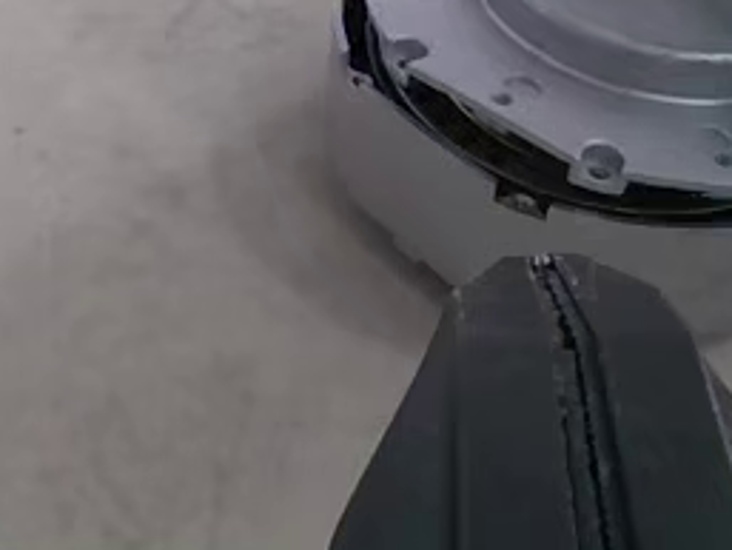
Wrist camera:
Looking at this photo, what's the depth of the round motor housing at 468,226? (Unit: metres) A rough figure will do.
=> 0.17 metres.
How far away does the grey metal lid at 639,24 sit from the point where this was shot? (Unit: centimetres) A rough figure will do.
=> 17 centimetres.
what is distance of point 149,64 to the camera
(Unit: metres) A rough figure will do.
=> 0.22 metres.
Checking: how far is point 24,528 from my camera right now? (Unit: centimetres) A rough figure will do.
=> 15 centimetres.
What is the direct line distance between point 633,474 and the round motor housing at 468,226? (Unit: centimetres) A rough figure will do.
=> 11 centimetres.
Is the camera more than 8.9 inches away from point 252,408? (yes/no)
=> No.
